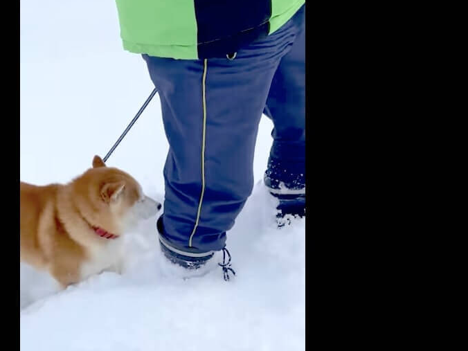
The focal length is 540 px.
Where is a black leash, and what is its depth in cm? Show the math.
Location: (130, 124)
Opposite edges: (104, 161), (155, 88)
Size in pixels = sqrt((155 - 104)^2 + (161 - 88)^2) = 89 px
Physical size: about 27.0 cm
Depth = focal length * physical size / size in pixels = 540 * 27.0 / 89 = 163.8 cm
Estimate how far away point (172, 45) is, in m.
1.036
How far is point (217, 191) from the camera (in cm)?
125.6
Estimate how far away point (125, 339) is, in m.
1.136
